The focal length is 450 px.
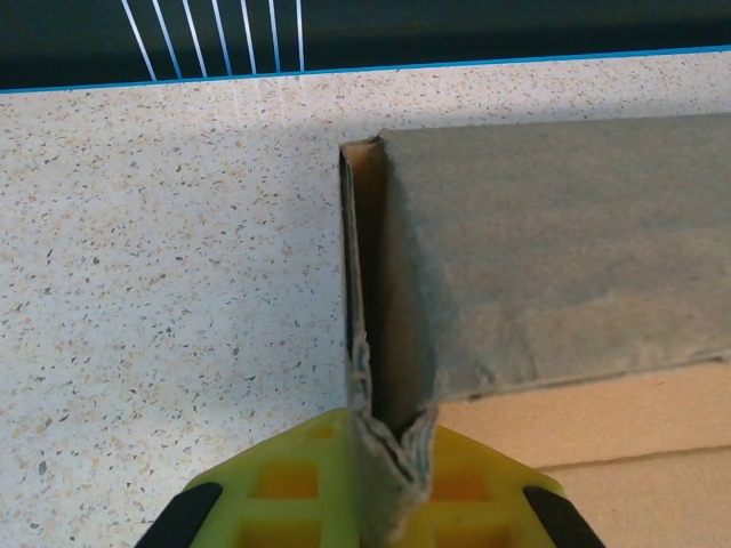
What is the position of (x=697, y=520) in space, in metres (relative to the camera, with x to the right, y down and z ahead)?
(0.145, 0.108, 0.193)

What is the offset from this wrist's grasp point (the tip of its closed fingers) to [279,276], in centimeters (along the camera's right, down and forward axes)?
(-4.9, -3.2, 15.5)

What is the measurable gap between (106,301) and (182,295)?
3.9cm

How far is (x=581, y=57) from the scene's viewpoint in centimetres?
36.5

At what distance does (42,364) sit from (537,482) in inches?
9.40

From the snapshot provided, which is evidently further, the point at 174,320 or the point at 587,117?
the point at 587,117

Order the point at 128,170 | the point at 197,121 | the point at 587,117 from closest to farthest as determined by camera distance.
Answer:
the point at 128,170 → the point at 197,121 → the point at 587,117

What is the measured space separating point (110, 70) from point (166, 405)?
9.88 inches

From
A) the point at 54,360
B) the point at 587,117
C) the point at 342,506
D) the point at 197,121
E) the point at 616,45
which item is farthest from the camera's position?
the point at 616,45

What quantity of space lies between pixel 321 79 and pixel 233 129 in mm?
79

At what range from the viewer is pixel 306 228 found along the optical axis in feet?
0.868

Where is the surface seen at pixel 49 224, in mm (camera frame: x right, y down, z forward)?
(-181, -28, 253)

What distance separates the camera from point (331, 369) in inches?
8.93

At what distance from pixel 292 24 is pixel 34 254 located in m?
0.223

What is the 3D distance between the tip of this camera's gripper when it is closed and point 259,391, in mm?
138

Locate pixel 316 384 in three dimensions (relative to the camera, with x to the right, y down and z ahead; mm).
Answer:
(-24, 55, 222)

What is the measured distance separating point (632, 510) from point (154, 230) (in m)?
0.278

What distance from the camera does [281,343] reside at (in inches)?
9.09

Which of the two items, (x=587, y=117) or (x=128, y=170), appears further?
(x=587, y=117)

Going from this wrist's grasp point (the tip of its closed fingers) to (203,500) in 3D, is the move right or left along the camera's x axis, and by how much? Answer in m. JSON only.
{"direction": "left", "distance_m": 0.023}

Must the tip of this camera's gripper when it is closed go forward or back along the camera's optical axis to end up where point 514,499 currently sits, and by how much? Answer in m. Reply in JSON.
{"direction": "back", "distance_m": 0.034}

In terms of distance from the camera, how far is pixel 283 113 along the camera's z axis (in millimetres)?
307

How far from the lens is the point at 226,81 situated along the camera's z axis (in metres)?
0.317

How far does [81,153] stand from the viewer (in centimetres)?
27.8

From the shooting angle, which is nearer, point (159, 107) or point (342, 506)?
point (342, 506)

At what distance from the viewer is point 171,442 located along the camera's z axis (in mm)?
204

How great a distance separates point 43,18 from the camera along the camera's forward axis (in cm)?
28.0
